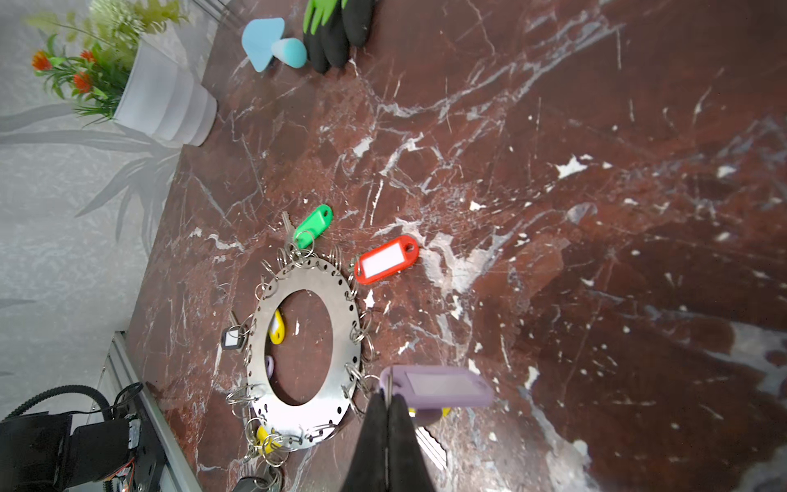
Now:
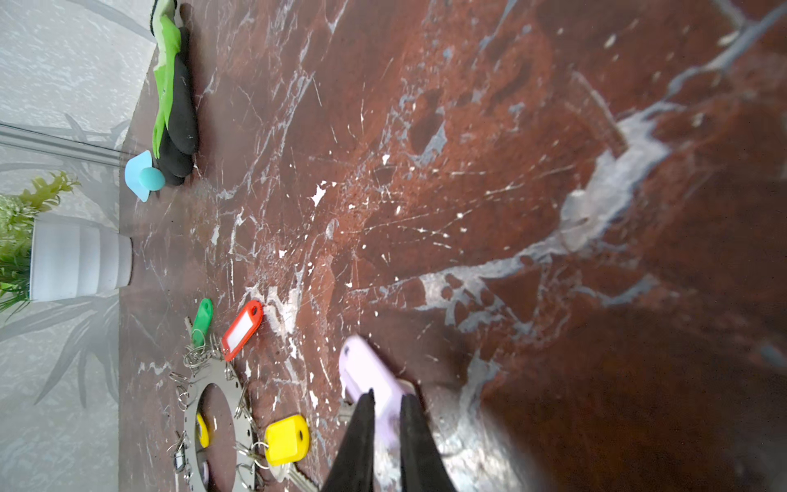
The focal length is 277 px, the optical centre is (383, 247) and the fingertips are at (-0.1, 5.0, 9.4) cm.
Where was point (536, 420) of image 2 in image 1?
out of view
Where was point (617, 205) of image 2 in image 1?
out of view
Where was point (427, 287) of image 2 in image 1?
[740, 338]
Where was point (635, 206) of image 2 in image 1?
out of view
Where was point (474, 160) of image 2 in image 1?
out of view
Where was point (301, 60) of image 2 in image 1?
[602, 0]
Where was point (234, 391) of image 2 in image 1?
[343, 312]
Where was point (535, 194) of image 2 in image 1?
out of view
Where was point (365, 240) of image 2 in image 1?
[640, 246]
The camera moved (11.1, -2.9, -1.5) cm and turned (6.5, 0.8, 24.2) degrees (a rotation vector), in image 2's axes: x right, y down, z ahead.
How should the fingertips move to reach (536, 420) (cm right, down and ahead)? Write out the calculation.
Same point in image 1: out of view, so can't triangulate
Depth ≈ 8.8 cm
Right of the camera ≈ 4.9 cm
Down from the camera ≈ 5.1 cm
From the fingertips = (right, down, depth) - fingertips = (4.9, 5.1, 8.8) - (-0.1, 5.0, 9.4) = (5.0, 0.1, -0.6) cm
If I closed now, would that point be between the fingertips? maybe
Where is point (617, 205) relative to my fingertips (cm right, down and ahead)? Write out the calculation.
Same point in image 1: out of view, so can't triangulate
Depth ≈ 7.7 cm
Right of the camera = (x - centre x) * depth / focal length = (617 - 383) * 7.7 / 277 = 6.5 cm
Down from the camera = (y - centre y) * depth / focal length = (205 - 247) * 7.7 / 277 = -1.2 cm
From the fingertips = (right, down, depth) - fingertips = (6.5, -1.2, 7.7) - (-0.1, 5.0, 9.4) = (6.6, -6.2, -1.7) cm
If I closed now, would that point be between the fingertips? no
